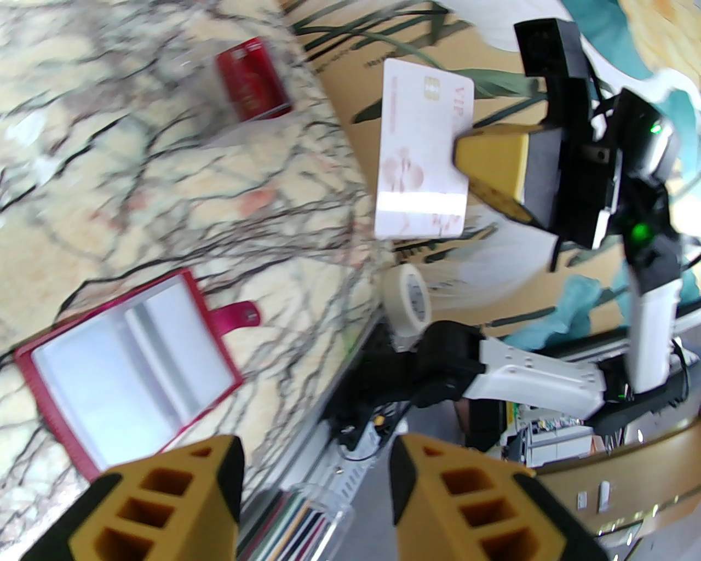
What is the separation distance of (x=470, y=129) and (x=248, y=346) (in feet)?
0.80

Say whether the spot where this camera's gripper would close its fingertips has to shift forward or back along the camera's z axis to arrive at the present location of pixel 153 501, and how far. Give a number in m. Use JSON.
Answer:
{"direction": "back", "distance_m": 0.037}

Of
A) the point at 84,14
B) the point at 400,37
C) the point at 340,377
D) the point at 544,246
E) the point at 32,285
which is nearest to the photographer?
the point at 32,285

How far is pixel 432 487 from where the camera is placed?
2.37 inches

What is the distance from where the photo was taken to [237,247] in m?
0.33

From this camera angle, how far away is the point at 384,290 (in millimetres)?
558

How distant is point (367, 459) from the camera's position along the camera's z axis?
41.1 centimetres

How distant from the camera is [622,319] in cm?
54.0

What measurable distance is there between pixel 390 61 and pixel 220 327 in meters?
0.23

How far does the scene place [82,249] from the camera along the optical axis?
203 mm

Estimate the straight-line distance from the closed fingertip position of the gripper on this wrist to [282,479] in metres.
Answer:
0.25

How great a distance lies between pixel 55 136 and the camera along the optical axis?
0.631ft

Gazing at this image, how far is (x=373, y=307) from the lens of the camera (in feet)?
1.73

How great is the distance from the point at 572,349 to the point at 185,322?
2.392 ft

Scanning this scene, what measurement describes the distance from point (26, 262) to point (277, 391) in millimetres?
242

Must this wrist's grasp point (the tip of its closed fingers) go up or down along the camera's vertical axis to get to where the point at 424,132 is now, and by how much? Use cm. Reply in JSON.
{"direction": "up", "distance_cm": 11.1}

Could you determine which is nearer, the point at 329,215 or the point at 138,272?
the point at 138,272

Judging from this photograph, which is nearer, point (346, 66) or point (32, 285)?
point (32, 285)

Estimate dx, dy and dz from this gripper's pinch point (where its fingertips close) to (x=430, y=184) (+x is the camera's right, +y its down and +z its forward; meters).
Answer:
(0.061, -0.087, 0.079)

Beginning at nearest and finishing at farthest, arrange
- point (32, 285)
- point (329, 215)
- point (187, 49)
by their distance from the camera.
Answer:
point (32, 285) → point (187, 49) → point (329, 215)

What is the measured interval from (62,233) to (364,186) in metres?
0.51

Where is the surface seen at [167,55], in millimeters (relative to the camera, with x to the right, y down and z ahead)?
(-153, -218, 300)

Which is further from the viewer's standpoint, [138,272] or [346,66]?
[346,66]

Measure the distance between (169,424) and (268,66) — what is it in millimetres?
330

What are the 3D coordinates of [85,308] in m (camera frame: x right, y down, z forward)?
(-0.148, 0.025, 0.196)

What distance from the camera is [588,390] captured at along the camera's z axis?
0.32 meters

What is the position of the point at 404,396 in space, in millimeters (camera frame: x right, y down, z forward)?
(101, 148, 401)
